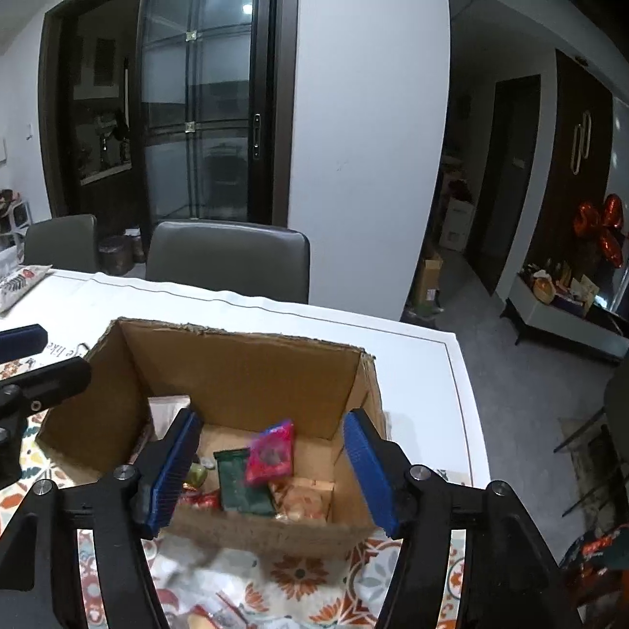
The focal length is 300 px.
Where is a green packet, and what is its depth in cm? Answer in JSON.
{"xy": [241, 479], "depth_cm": 27.5}
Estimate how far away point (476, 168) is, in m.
2.324
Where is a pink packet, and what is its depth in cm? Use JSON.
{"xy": [271, 453], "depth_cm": 27.3}
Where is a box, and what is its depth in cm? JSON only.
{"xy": [238, 373], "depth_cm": 27.4}
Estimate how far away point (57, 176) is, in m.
1.356
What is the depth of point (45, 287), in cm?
61.2
